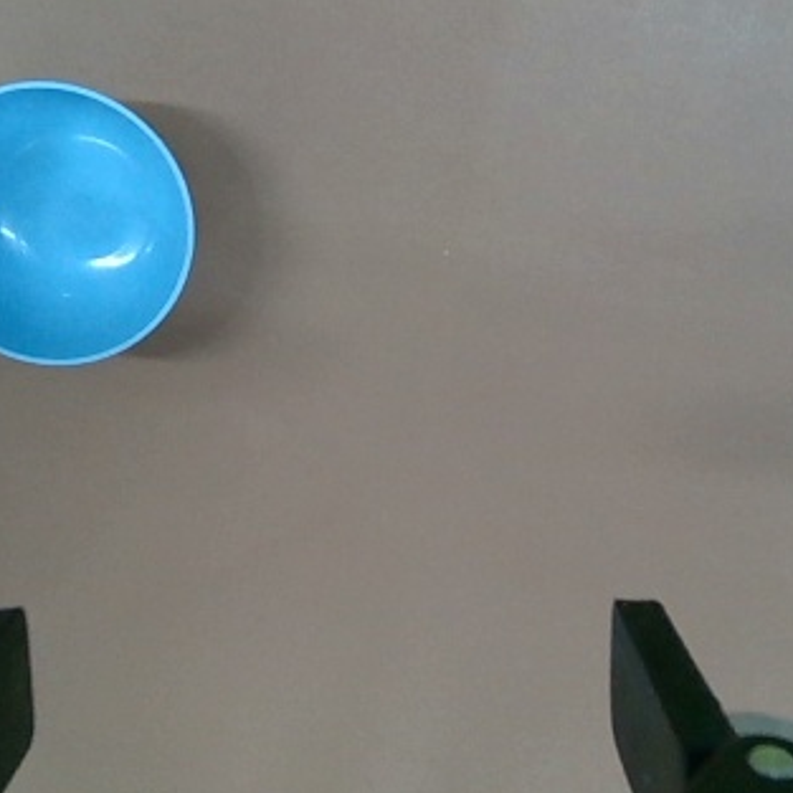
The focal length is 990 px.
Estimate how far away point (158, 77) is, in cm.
49.5
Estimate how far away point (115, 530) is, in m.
0.55
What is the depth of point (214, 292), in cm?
52.0
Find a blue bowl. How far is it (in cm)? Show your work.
Position in the image: (51, 214)
Opposite edges: (49, 82), (49, 363)
Apparent span = 363 - 82 = 281 px
True span ≈ 13.4 cm
Depth = focal length × true span / apparent span = 990 × 13.4 / 281 = 47.2 cm
